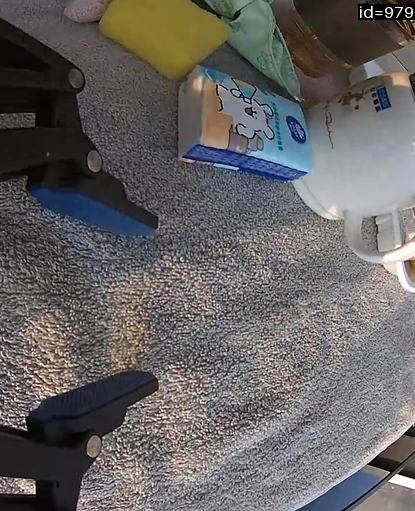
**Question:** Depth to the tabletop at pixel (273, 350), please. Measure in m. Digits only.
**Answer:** 0.161

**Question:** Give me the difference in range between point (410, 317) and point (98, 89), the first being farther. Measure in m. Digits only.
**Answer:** 0.131

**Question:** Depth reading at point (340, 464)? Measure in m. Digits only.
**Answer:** 0.183

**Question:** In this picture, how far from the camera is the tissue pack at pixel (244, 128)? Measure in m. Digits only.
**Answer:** 0.140

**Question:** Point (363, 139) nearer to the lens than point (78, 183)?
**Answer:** no

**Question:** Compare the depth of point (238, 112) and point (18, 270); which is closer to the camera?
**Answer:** point (18, 270)

